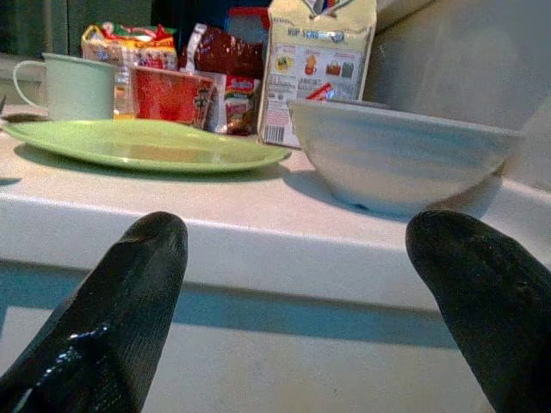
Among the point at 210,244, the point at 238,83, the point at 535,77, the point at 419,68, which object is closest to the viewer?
the point at 210,244

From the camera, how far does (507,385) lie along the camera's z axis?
0.07m

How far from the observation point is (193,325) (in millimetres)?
220

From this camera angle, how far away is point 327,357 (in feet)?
0.76

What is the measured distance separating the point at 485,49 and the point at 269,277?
0.27 m

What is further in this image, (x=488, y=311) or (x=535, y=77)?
(x=535, y=77)

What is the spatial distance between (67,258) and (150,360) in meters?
0.14

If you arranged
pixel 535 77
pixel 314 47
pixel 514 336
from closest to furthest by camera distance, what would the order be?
pixel 514 336
pixel 535 77
pixel 314 47

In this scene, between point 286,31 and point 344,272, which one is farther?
point 286,31

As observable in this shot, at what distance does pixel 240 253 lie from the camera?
7.48 inches

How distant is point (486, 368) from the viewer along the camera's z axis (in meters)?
0.07

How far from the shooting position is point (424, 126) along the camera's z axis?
0.18 metres

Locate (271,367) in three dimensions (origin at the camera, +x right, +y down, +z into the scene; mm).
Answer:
(-3, 113, 233)

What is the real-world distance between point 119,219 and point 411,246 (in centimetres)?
14.6

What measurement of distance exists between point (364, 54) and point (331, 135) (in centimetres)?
34.6

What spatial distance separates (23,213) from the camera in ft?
0.58

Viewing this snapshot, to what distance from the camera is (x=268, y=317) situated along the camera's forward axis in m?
0.22

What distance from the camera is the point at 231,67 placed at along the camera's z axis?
1.892 feet

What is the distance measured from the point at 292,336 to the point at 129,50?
554mm

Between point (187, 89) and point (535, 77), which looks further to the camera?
point (187, 89)

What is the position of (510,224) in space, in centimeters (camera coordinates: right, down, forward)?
(15.3, 1.5, 22.5)

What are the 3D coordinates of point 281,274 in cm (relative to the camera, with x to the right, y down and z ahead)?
(0.3, 4.1, 19.6)

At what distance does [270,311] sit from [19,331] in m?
0.16
